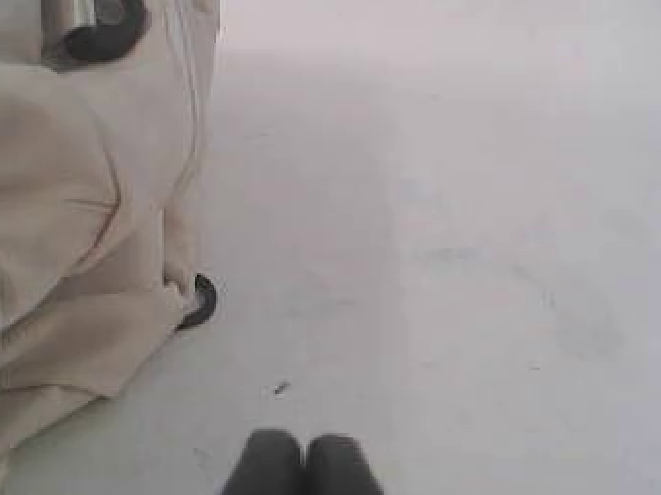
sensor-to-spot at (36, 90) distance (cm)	28.1
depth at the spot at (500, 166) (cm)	48.7
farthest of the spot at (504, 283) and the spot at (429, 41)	spot at (429, 41)
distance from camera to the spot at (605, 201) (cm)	46.3
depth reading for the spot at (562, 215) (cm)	45.1
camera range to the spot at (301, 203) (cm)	45.5
